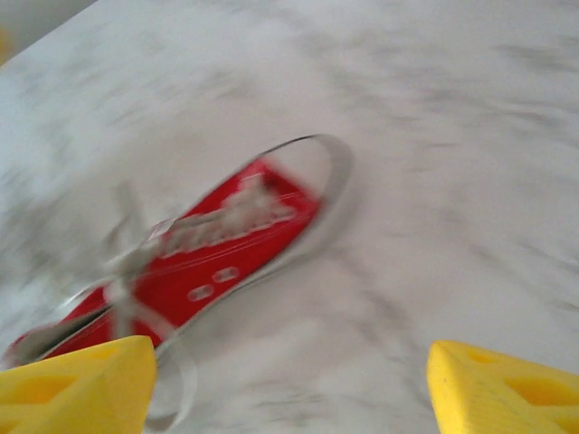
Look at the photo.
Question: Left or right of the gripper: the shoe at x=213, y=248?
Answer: Left

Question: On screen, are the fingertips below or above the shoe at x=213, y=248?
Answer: Below

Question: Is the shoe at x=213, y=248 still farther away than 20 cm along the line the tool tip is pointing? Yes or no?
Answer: No

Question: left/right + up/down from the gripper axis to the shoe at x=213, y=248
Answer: Left 5.1 cm / down 4.0 cm

